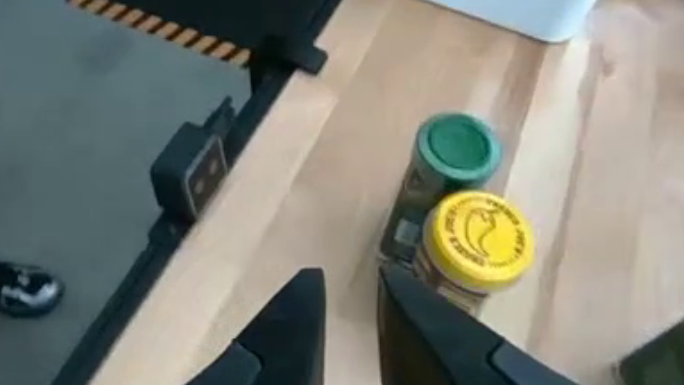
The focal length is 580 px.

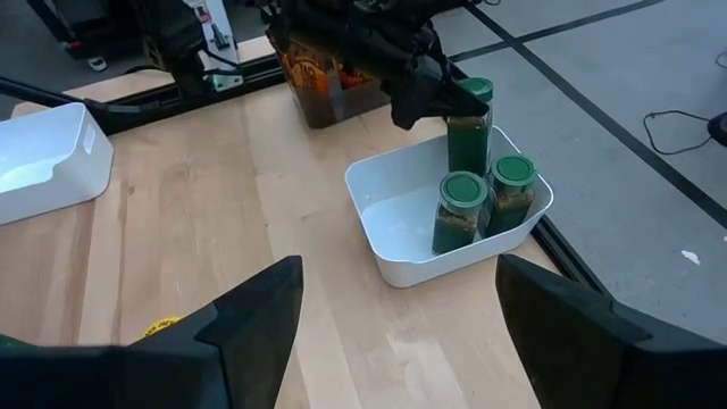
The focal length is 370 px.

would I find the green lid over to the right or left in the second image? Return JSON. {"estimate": "right"}
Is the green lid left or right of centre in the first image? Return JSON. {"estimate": "right"}
